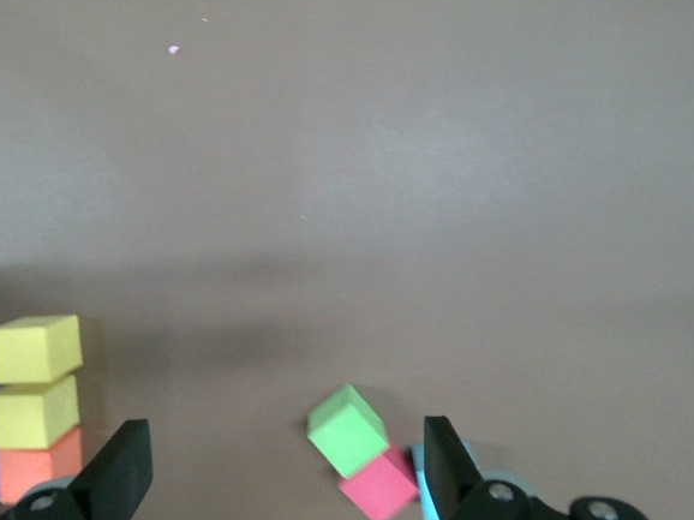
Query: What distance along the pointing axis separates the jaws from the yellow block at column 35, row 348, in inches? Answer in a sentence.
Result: Ignoring sideways offset, the yellow block at column 35, row 348 is ahead of the fingertips along the gripper's axis by 12.5 inches.
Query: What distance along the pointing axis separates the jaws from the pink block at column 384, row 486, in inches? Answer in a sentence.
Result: Ignoring sideways offset, the pink block at column 384, row 486 is ahead of the fingertips along the gripper's axis by 11.6 inches.
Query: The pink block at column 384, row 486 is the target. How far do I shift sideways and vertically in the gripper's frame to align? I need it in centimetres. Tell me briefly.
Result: Go 8.2 centimetres right and 22.0 centimetres down.
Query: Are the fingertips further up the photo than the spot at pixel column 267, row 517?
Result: Yes.
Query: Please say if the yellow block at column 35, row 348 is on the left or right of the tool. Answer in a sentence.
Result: To bring the tool in line with the yellow block at column 35, row 348, nudge it left.
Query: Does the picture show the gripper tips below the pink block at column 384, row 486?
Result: No.
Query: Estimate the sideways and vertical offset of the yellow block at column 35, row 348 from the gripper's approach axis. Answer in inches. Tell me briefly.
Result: It's 11.2 inches left and 3.0 inches down.
